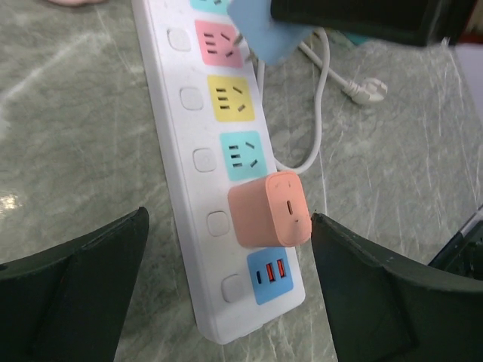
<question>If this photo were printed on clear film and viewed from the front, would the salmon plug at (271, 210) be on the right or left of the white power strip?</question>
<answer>Right.</answer>
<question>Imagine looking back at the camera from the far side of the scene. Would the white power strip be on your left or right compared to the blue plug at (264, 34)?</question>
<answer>Right.</answer>
